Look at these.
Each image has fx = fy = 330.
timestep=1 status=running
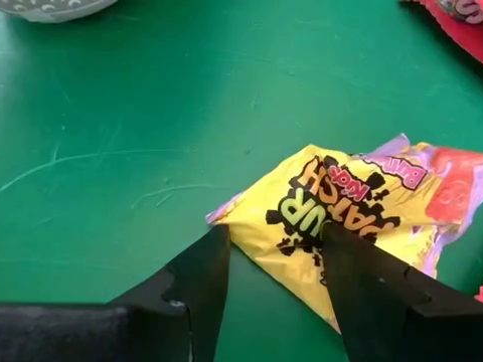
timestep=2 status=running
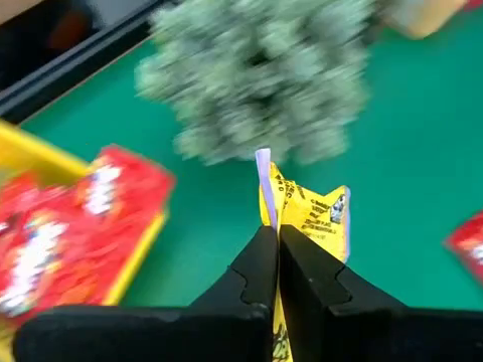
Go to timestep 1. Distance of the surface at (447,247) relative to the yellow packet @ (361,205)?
Close to 3.7cm.
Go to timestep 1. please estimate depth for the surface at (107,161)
It's 12.2cm away.
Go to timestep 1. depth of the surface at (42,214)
The depth is 11.4cm.
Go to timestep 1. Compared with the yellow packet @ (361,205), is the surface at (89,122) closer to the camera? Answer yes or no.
No.
